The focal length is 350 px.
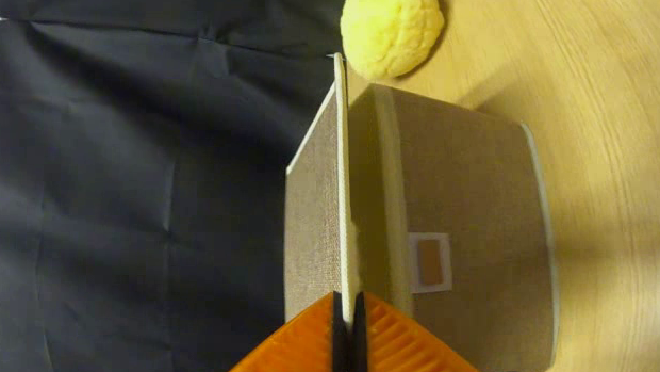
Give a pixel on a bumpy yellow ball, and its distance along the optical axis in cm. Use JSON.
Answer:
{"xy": [391, 21], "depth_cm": 37.4}

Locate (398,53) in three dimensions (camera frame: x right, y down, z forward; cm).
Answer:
(8.7, -19.2, 40.9)

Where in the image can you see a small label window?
(429,262)

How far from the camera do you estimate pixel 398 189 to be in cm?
19.9

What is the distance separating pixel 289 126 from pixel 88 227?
62.1 cm

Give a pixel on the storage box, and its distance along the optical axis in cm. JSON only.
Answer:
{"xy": [461, 235], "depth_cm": 21.0}

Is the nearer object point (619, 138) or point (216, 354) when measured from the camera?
point (619, 138)

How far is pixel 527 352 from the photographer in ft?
0.688

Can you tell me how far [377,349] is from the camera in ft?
0.342

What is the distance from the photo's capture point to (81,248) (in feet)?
2.173

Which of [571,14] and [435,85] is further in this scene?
[435,85]

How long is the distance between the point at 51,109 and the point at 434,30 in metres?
0.909

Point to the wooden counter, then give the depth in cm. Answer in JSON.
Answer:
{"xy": [611, 64], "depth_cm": 20.5}

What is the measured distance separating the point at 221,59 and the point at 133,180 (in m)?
0.434

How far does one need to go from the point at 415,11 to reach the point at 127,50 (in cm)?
77.6

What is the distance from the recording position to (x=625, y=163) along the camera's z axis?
200 millimetres

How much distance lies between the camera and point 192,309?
0.743m

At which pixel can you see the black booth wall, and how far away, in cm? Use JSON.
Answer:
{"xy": [120, 181], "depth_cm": 73.5}

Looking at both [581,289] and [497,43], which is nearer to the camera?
[581,289]

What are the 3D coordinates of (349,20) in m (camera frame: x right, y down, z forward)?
(0.024, -0.243, 0.404)

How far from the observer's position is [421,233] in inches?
7.72

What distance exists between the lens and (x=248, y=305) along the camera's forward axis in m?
0.798
